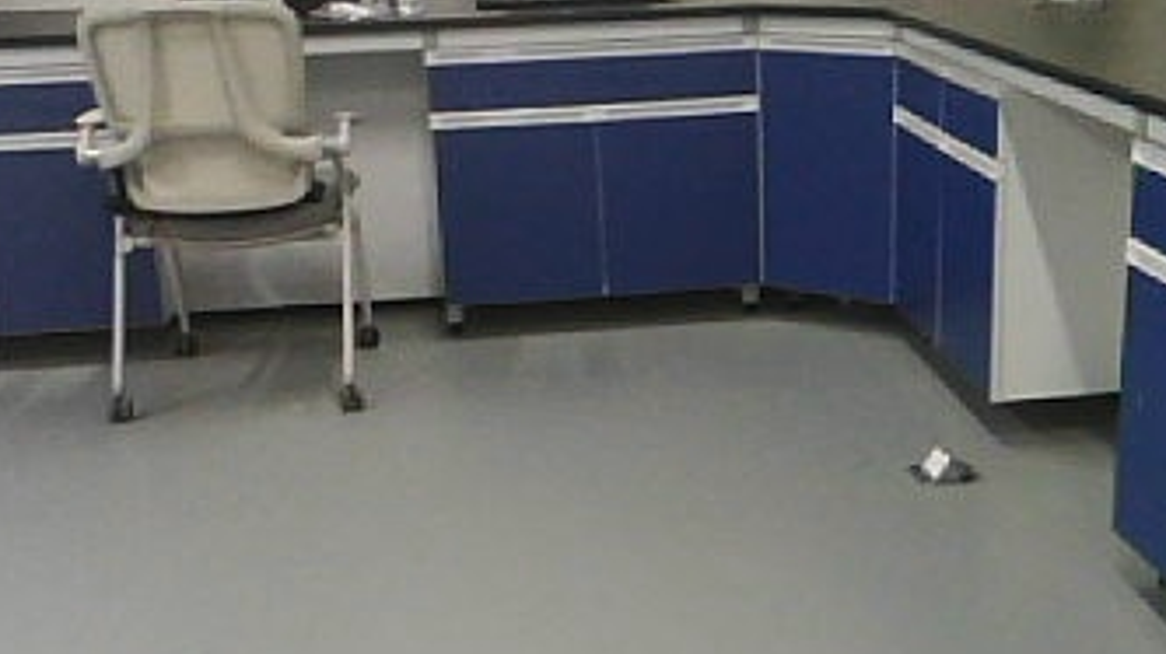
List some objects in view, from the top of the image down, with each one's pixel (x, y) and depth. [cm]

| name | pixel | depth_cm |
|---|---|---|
| blue and white cabinet | [824, 85] | 394.2 |
| beige mesh office chair | [201, 134] | 346.7 |
| blue and white cabinet | [572, 162] | 407.3 |
| blue and white cabinet | [950, 173] | 343.7 |

